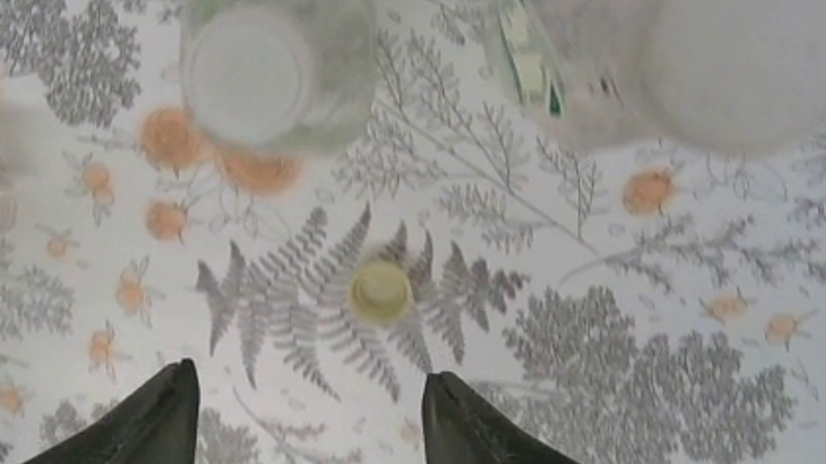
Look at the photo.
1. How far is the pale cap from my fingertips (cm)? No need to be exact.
22
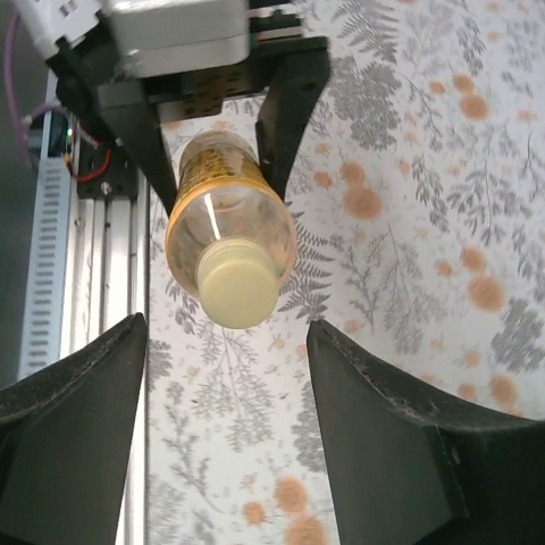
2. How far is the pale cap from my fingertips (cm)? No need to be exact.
2
